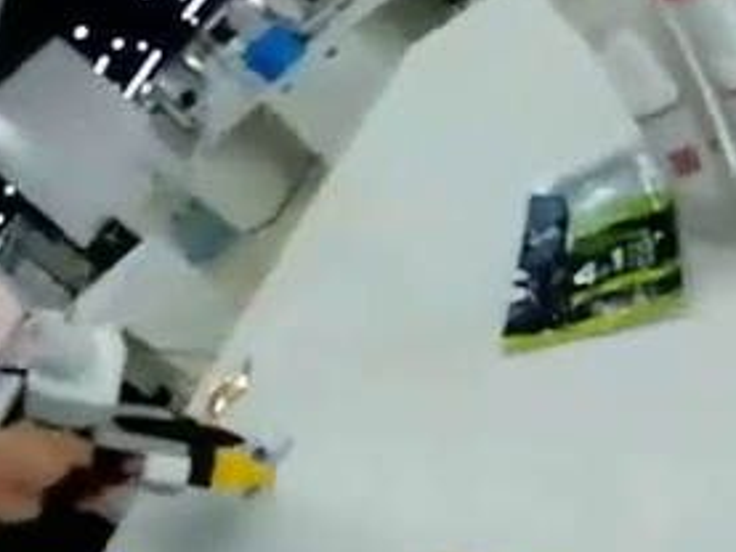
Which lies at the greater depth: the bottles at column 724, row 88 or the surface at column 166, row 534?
The surface at column 166, row 534.
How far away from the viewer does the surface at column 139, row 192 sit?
4379 mm.
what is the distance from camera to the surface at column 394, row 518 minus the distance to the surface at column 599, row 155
-100 mm.
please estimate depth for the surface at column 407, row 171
630 mm.
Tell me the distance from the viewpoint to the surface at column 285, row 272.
689 mm.
